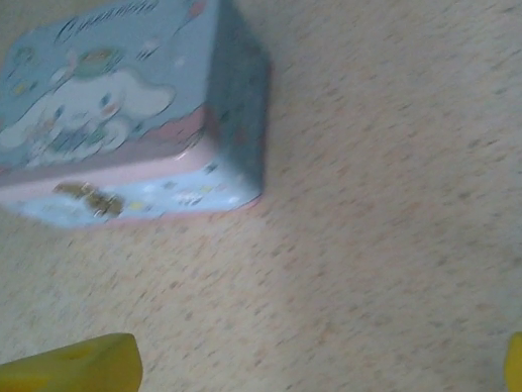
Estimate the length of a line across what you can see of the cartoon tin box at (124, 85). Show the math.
Actual size: about 13.9 cm
Endpoints: (116, 3), (139, 218)
Size in pixels = sqrt((139 - 116)^2 + (218 - 3)^2) = 216 px
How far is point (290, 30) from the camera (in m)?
0.300
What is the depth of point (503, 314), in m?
0.183
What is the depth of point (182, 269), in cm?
25.1
